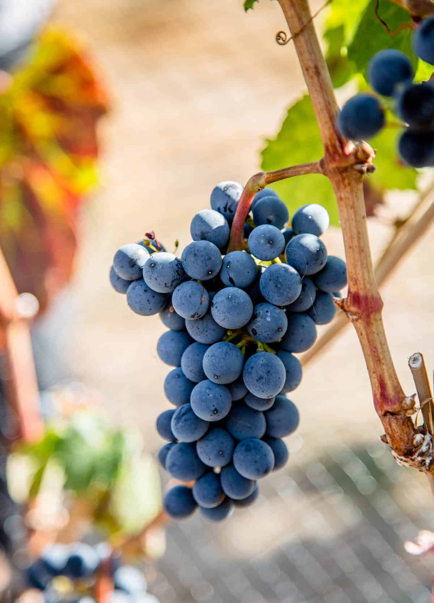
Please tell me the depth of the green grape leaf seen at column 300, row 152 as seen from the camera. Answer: 37.7 cm
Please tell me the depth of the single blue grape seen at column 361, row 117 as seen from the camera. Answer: 24.7 cm
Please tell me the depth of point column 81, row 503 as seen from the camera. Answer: 54.9 cm
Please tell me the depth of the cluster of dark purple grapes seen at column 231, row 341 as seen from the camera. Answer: 31.7 cm
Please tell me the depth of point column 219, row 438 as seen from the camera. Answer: 33.0 cm
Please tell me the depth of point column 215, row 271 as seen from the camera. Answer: 29.8 cm
